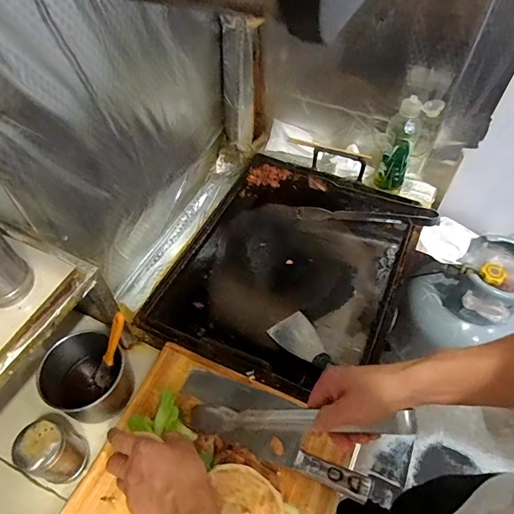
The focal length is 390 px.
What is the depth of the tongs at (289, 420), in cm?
48.2
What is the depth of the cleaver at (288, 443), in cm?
59.0
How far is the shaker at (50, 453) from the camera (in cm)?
54.1
